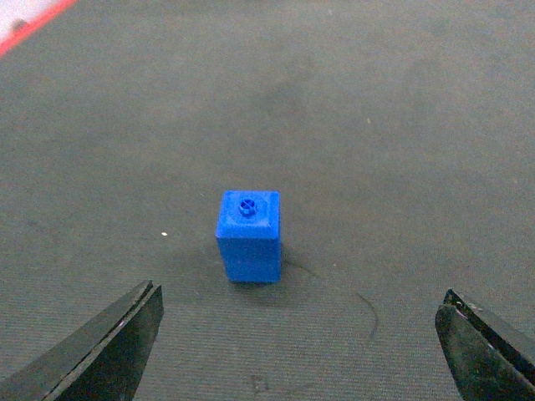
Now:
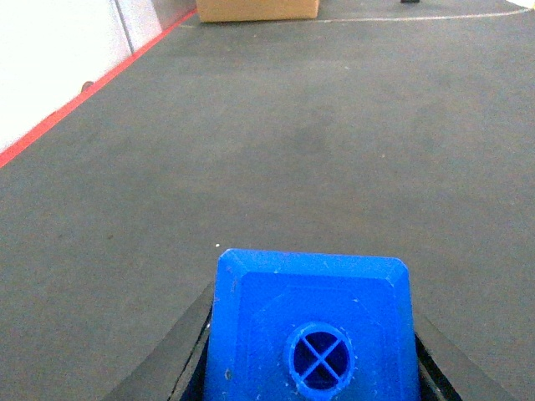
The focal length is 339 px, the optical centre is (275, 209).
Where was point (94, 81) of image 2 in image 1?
[28, 20]
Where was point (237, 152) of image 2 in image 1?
[196, 113]
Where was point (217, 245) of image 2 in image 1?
[165, 233]
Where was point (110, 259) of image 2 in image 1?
[29, 253]
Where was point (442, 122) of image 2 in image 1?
[436, 80]
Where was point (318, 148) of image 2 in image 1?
[293, 109]
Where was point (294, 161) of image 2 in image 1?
[263, 126]
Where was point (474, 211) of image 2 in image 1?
[471, 191]
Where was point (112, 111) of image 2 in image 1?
[47, 59]
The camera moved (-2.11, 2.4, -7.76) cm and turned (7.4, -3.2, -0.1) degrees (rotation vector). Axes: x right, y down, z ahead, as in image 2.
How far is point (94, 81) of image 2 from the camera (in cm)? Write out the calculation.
Match in image 1: (28, 20)
Lens distortion: small
Without the rotation = (28, 20) rotated by (-7.4, 3.2, 0.1) degrees = (69, 79)
Parallax in x = 69 - 94 = -25 px
Pixels from centre = 69 - 275 = -206 px
Depth = (focal length * move right - pixels from centre * move ahead) / parallax = (339 * (-2.11) - (-206) * (-7.76)) / (-25) = (-715.29 - 1598.56) / (-25) = -2313.85 / (-25) = 92.6 cm
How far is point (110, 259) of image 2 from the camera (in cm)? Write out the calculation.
Match in image 1: (29, 253)
Lens distortion: small
Without the rotation = (29, 253) rotated by (-7.4, 3.2, 0.1) degrees = (51, 296)
Parallax in x = 51 - 110 = -59 px
Pixels from centre = 51 - 275 = -224 px
Depth = (focal length * move right - pixels from centre * move ahead) / parallax = (339 * (-2.11) - (-224) * (-7.76)) / (-59) = (-715.29 - 1738.24) / (-59) = -2453.53 / (-59) = 41.6 cm
